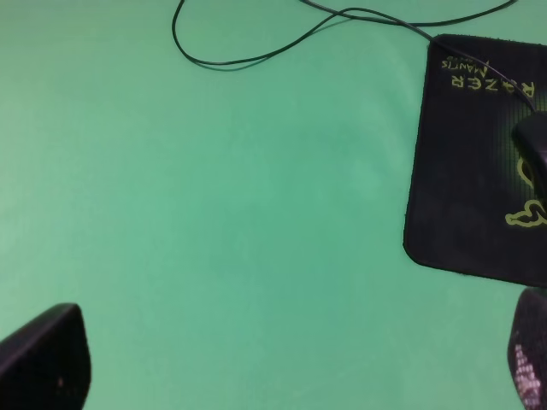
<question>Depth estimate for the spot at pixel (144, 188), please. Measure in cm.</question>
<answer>41.6</answer>
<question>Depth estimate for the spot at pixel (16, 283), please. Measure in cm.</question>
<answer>37.7</answer>
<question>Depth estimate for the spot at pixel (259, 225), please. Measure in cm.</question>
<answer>39.5</answer>
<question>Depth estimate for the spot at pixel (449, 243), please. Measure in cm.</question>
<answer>38.1</answer>
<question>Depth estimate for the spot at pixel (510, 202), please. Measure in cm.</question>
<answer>39.7</answer>
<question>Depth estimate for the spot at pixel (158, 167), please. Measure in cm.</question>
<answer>42.6</answer>
